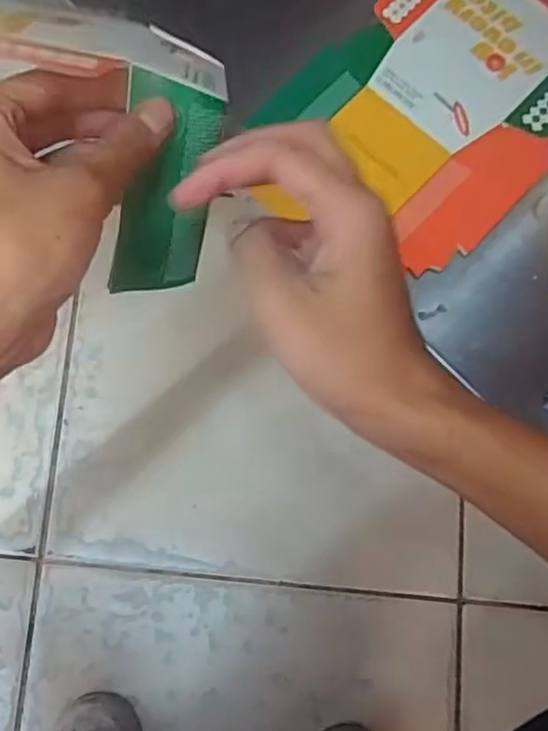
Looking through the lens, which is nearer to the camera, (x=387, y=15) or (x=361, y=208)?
(x=361, y=208)

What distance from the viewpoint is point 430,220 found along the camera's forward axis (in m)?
0.522

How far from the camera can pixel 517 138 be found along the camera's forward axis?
1.789ft

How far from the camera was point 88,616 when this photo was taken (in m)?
0.566

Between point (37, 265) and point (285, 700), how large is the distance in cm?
48.4

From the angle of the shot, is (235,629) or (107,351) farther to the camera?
(107,351)

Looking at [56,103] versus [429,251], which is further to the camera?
[429,251]

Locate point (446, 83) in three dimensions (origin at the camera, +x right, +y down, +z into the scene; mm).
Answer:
(131, -216, 560)

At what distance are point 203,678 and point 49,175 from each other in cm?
47.9

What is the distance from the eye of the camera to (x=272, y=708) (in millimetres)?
557

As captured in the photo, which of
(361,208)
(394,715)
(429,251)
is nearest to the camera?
(361,208)

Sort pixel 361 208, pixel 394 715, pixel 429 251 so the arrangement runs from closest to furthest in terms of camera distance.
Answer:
pixel 361 208, pixel 429 251, pixel 394 715

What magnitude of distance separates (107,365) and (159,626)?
0.848 ft

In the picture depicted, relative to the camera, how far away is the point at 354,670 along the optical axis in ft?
1.905

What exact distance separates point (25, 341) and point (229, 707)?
1.468 ft

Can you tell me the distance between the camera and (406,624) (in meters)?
0.603

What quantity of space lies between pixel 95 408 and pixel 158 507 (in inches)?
4.63

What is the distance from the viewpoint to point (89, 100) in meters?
0.289

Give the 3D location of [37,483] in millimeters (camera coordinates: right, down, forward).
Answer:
(-232, 116, 596)

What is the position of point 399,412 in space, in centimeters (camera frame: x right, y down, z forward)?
(4.8, 2.0, 26.3)

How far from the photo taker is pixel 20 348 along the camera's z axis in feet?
0.820

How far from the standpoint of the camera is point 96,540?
0.588 meters

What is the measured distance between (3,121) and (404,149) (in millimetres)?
354
